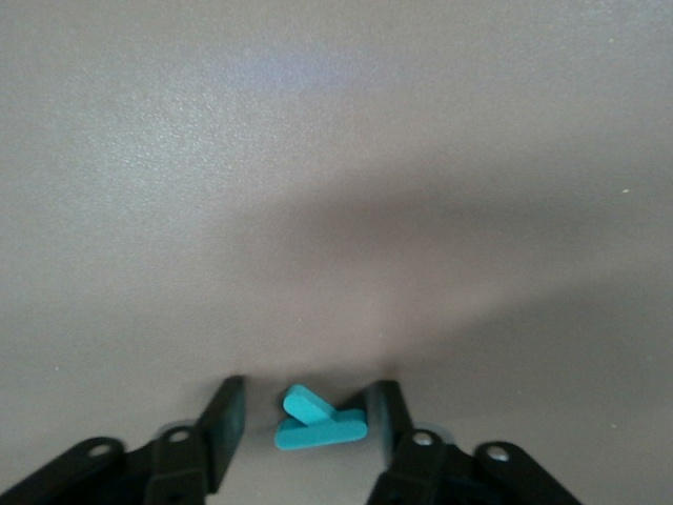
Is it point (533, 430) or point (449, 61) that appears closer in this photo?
point (449, 61)

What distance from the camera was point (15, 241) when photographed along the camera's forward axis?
5.89 inches

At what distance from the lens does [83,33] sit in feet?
0.445

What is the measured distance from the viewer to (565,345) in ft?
0.485

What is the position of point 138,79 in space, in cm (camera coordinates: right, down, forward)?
(-6.8, -5.9, 13.7)

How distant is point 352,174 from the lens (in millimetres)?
140

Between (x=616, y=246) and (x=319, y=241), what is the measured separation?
0.341 ft

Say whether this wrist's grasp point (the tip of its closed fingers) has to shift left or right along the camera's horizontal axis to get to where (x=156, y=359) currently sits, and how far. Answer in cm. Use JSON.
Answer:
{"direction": "left", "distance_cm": 5.9}

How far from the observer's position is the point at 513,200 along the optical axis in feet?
0.457

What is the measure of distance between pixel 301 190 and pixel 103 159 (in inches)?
2.80

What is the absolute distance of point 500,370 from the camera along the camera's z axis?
0.494 ft

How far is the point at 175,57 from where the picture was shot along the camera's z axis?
136 mm

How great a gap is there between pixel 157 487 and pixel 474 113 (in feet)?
0.453

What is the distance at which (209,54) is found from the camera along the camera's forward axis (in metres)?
0.135

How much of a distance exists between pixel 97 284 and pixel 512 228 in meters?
0.153

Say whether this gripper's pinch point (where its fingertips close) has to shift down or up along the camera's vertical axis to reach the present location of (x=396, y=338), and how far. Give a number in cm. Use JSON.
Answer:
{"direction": "up", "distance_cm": 2.9}

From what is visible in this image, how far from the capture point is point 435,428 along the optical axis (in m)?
0.156

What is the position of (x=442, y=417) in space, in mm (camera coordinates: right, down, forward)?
(39, 62, 155)

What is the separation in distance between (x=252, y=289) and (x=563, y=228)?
4.40 inches

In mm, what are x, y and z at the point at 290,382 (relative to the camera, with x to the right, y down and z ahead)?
(-18, 49, 155)

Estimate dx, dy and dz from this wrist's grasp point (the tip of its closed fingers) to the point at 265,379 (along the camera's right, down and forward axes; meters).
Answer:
(-0.017, -0.012, -0.009)

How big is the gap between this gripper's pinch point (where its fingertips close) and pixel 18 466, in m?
0.124

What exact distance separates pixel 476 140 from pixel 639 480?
145mm
